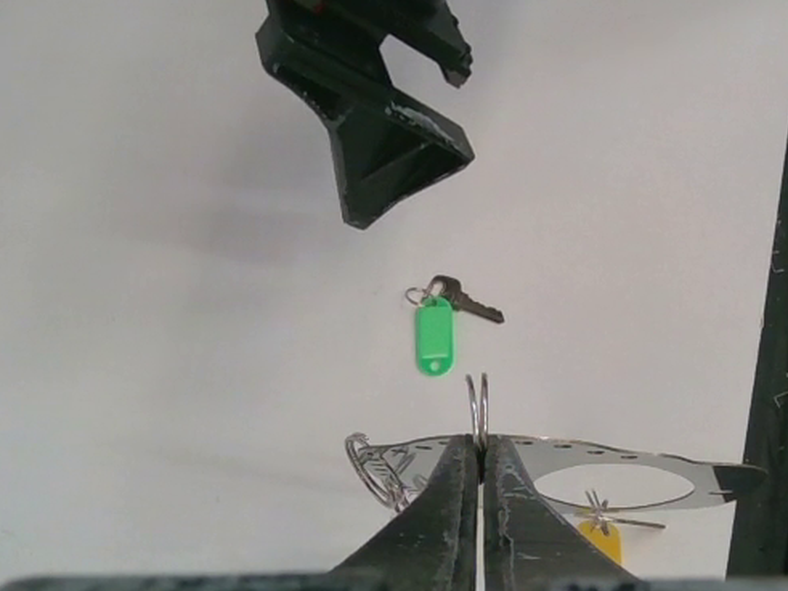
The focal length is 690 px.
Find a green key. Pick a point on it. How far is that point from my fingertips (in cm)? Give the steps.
Where the fingertips would meet: at (482, 451), depth ≈ 14.9 cm
Green key: at (437, 310), depth ≈ 42.0 cm
Forward = object depth - fingertip depth = 42.0 - 14.9 = 27.1 cm
Right of the fingertips ≈ -3.1 cm
Down from the fingertips ≈ -5.3 cm
Total distance = sqrt(forward^2 + right^2 + down^2) = sqrt(27.1^2 + (-3.1)^2 + (-5.3)^2) = 27.8 cm
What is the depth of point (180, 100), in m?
0.51
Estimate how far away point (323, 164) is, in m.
0.47
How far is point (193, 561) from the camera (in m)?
0.41
